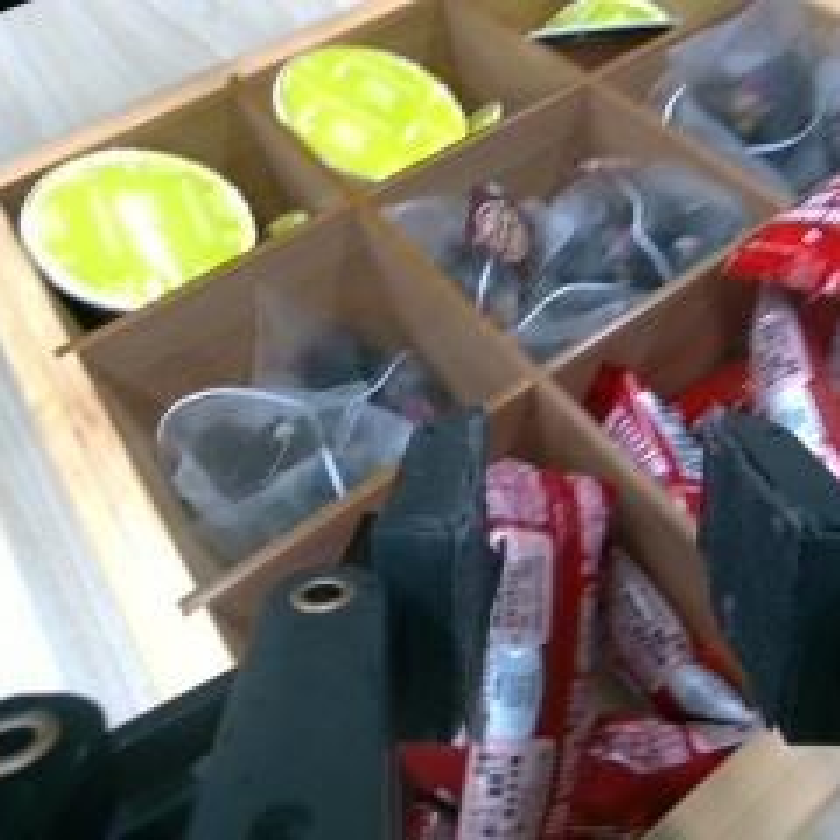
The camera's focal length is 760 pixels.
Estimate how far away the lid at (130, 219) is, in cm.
19.5
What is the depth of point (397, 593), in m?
0.07
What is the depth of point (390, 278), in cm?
17.8
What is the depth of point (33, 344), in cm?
15.8
